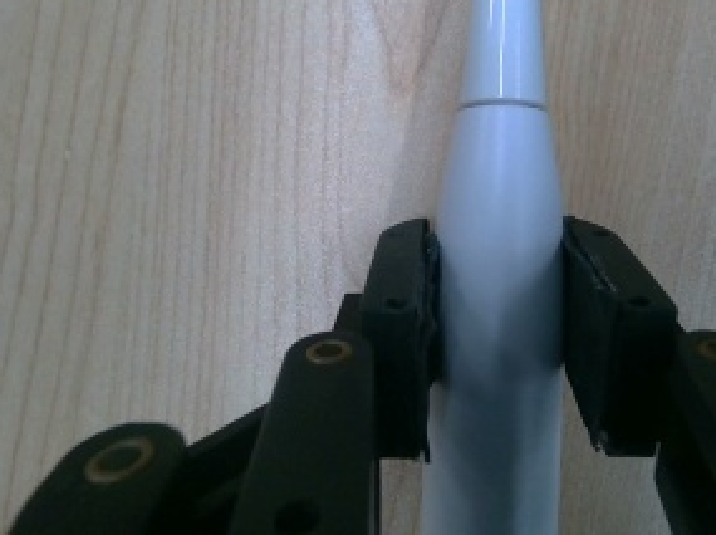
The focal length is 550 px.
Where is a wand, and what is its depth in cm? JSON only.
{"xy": [506, 121], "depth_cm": 8.4}
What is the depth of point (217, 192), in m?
0.110
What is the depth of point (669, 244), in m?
0.110
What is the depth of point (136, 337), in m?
0.111
